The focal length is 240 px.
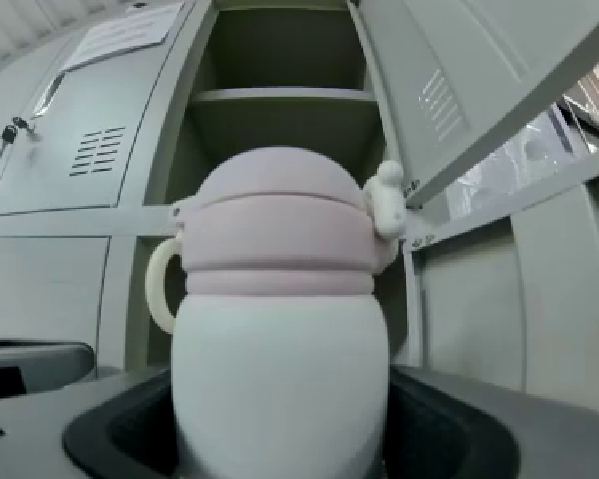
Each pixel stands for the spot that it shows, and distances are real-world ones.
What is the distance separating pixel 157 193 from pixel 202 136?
20.5cm

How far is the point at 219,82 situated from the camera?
0.484 meters

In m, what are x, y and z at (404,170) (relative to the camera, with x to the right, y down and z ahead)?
(0.105, -0.069, 0.227)

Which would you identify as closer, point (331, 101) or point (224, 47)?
point (331, 101)

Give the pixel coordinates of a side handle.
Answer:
(160, 288)

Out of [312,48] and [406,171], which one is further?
[312,48]

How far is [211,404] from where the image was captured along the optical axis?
1.88 inches

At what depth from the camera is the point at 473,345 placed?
0.463 feet

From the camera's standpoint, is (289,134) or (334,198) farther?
(289,134)

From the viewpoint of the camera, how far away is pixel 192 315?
2.26 inches

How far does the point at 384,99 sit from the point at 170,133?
0.247 meters

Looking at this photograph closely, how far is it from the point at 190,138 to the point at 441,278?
0.373 m

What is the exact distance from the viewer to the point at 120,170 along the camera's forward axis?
0.686 ft

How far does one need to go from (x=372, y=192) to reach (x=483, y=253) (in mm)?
129

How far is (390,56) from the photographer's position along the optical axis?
25.1 centimetres

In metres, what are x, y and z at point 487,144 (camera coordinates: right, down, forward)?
(0.115, -0.058, 0.123)

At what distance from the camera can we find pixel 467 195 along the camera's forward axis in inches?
6.00

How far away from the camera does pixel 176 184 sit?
286mm
